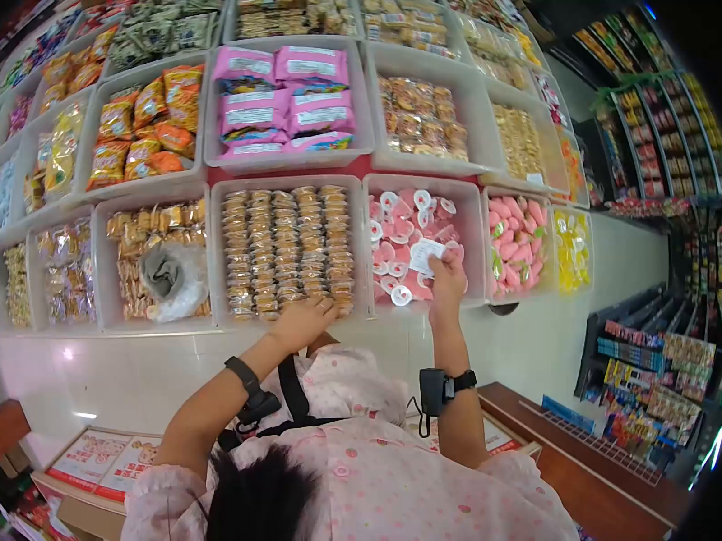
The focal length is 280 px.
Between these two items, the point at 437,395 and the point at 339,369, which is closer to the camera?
the point at 437,395

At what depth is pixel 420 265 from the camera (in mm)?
474

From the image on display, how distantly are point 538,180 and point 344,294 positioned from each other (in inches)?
24.81

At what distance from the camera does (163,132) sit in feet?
1.267

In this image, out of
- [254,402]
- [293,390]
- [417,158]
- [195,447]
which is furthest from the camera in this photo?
[417,158]

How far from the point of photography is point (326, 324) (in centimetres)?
49.6

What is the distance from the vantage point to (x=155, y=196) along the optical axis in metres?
0.481

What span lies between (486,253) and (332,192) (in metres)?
0.384

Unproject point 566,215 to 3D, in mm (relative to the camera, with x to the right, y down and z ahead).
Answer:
(727, -203, 765)

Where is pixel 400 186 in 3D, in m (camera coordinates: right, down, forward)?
(0.096, -0.197, 0.632)

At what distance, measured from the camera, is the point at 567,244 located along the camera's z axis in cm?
74.1

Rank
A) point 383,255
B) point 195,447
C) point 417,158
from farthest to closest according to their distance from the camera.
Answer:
1. point 383,255
2. point 417,158
3. point 195,447

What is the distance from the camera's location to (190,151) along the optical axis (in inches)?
16.91

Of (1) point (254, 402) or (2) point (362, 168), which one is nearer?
(1) point (254, 402)

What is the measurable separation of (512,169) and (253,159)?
0.645 meters

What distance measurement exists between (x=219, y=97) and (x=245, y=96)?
2.38 inches

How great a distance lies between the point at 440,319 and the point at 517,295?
1.546ft

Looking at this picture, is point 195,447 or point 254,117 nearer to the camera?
point 195,447

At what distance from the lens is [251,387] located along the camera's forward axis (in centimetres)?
35.6

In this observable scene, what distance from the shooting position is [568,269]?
2.388 feet

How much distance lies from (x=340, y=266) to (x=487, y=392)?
1409mm

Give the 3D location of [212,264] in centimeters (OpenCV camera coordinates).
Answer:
(-27.4, -1.4, 46.3)

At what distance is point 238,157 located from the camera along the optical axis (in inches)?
17.18
